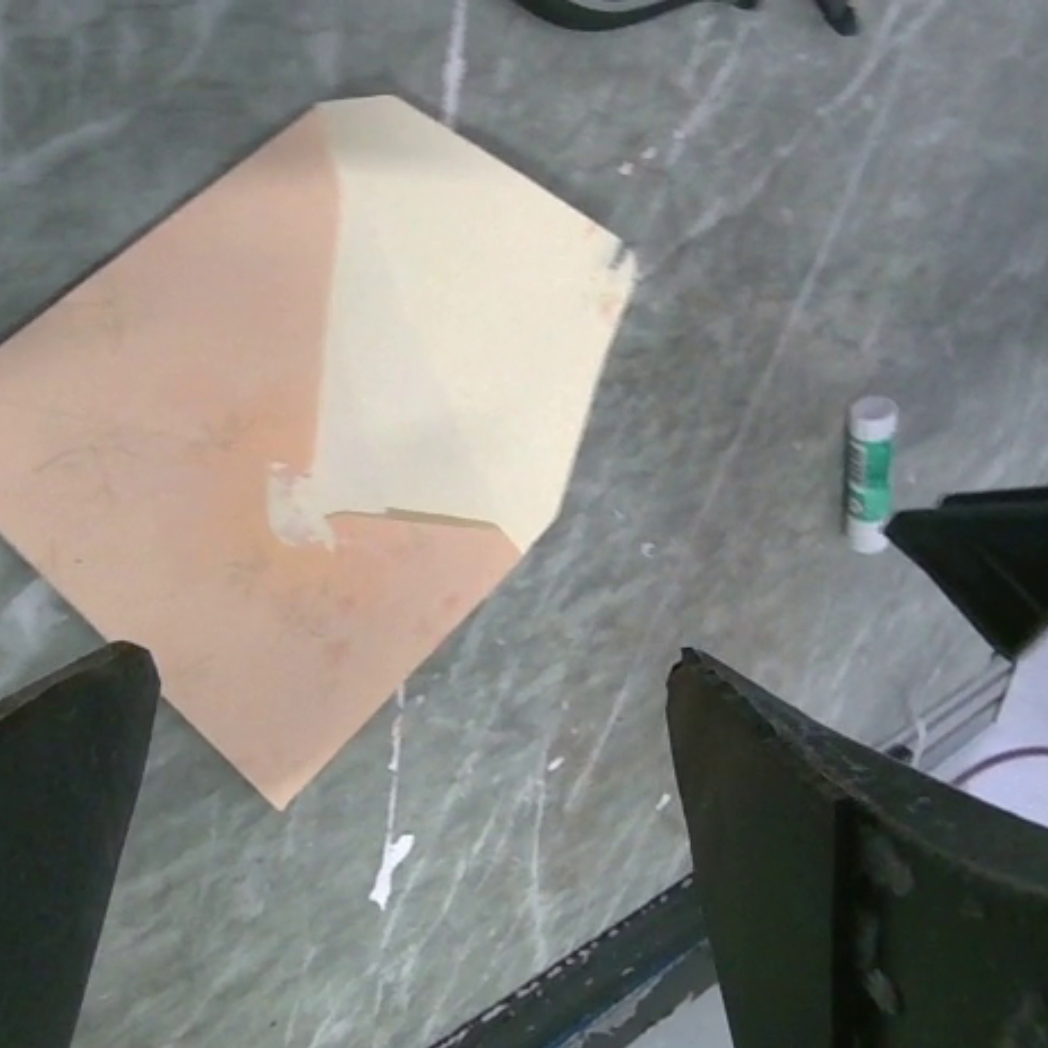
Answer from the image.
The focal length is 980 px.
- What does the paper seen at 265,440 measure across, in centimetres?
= 16.1
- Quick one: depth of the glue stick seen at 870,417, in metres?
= 0.438
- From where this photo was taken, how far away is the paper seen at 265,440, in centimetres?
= 24.3
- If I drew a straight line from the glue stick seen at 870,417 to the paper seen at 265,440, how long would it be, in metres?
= 0.307
